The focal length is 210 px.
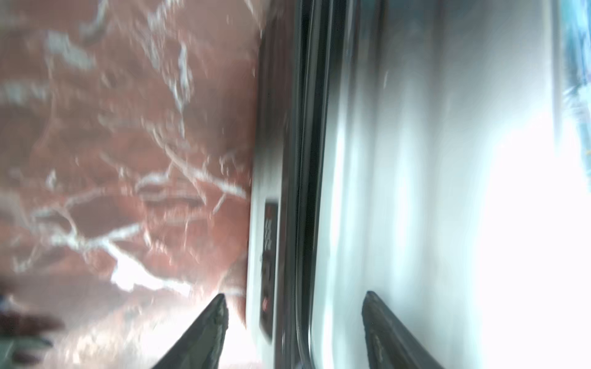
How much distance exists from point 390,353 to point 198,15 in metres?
0.31

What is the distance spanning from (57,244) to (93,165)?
0.206ft

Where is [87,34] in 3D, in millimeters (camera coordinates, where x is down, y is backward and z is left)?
(-121, -178, 179)

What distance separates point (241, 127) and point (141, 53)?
0.364 ft

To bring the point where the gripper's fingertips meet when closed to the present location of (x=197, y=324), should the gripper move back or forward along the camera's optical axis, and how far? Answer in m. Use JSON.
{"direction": "back", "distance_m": 0.022}

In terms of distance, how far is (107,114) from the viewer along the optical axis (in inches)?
7.17

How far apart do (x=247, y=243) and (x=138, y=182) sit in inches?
4.80

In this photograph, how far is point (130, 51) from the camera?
0.635 feet

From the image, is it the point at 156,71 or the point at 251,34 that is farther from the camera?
the point at 251,34

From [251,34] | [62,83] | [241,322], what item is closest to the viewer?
[62,83]

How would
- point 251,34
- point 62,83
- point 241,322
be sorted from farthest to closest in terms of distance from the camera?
point 251,34 → point 241,322 → point 62,83

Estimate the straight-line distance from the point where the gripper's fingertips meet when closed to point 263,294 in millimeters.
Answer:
87

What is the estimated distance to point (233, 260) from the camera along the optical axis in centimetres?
23.1

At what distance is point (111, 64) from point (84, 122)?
55 millimetres

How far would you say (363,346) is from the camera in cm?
13.1

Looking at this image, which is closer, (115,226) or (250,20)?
(115,226)

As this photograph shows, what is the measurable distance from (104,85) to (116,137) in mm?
44

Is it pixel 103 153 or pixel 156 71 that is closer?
pixel 103 153

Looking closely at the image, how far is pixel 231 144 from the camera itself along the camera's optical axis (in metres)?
0.24

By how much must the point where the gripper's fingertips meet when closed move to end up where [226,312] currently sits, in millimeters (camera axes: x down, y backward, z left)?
(5, 0, 32)

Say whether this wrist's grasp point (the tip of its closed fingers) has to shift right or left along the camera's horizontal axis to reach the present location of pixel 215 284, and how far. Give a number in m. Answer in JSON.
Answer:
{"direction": "left", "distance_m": 0.084}

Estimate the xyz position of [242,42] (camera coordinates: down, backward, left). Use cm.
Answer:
(-16.0, -25.1, 6.4)

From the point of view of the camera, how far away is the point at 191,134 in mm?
216

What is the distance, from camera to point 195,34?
0.734ft

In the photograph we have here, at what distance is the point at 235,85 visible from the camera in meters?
0.24

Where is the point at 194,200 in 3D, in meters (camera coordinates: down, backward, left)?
(0.017, -0.214, 0.104)

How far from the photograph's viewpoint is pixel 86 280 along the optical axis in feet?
0.56
